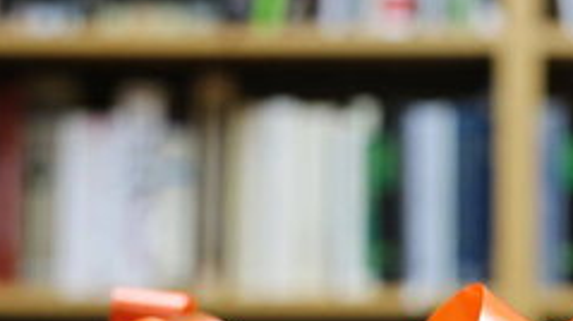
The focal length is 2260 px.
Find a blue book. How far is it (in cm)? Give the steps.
Location: (555, 195)
Opposite edges: (552, 286), (555, 99)
Size in pixels = √((555 - 552)² + (286 - 99)²) = 187 px
Real size ≈ 17.9 cm
Depth = focal length × real size / size in pixels = 2260 × 17.9 / 187 = 216.3 cm
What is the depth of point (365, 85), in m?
2.44
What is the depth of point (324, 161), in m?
2.19
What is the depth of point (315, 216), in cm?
219.1
